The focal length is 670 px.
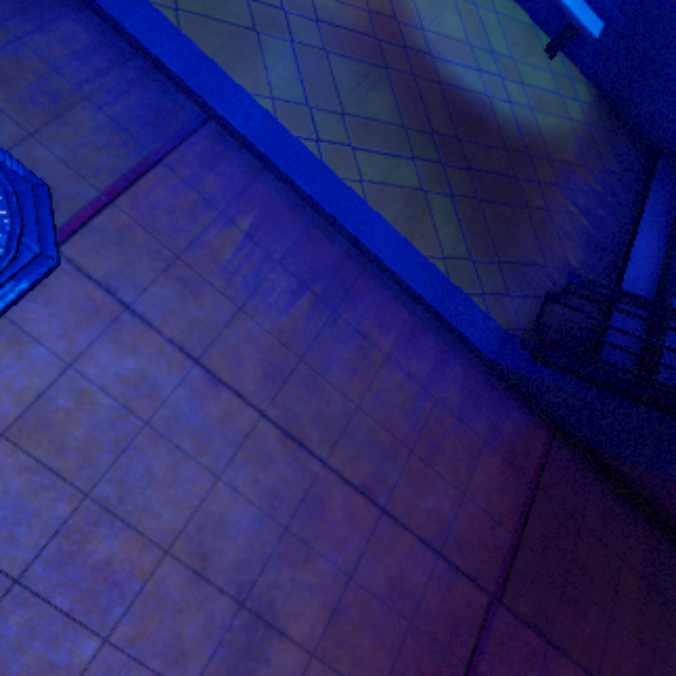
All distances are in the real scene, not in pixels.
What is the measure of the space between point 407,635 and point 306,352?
2645mm

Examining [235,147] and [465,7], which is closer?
[235,147]

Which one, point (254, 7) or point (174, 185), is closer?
point (174, 185)

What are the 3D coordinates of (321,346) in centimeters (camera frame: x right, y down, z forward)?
(-14, 10, 636)

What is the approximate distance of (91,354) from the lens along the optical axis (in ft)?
17.1

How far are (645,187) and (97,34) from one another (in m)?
8.37

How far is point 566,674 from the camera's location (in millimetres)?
6206

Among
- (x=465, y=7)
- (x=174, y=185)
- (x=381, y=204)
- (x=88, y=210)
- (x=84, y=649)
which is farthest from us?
(x=465, y=7)

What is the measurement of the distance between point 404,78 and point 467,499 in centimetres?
530

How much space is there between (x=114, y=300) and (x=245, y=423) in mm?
1455

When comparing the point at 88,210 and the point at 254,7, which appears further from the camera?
the point at 254,7

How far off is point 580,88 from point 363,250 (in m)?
6.20

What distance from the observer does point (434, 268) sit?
24.3 ft

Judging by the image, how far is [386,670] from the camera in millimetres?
5325

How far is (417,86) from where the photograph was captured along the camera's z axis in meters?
8.68

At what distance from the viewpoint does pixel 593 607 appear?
6733 mm

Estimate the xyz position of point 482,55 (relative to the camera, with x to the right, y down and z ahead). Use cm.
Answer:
(210, -402, 981)

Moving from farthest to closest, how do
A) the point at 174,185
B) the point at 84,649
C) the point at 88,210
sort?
1. the point at 174,185
2. the point at 88,210
3. the point at 84,649

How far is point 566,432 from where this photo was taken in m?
7.54

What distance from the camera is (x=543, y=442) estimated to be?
7.36m

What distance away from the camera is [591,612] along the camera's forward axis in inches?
264

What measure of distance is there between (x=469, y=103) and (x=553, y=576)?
241 inches

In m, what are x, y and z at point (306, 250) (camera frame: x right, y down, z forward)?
(-0.30, -0.86, 6.76)
